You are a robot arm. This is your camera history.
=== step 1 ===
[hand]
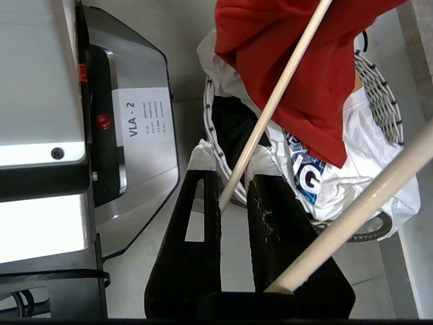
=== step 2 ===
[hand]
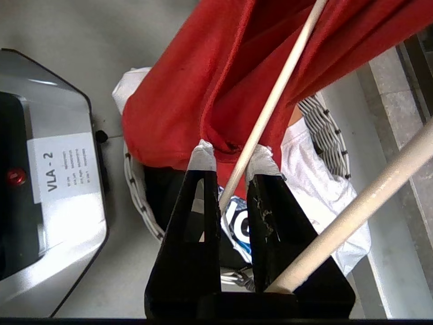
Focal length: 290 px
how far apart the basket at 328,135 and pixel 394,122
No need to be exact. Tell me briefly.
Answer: Somewhere around 23 centimetres.
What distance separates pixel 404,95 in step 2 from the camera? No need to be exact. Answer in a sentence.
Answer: It's about 67 centimetres away.
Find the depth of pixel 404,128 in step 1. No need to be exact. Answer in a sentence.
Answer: The depth is 78 centimetres.
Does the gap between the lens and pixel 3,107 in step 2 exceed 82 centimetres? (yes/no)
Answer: no
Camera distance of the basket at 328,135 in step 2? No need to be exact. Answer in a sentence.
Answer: The depth is 53 centimetres.
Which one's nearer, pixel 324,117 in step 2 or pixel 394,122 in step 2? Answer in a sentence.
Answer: It's pixel 324,117 in step 2.
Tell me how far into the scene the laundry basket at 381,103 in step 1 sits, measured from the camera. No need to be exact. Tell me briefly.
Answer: 57 centimetres, roughly.
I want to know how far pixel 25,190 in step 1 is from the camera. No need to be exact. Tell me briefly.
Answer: About 26 centimetres.
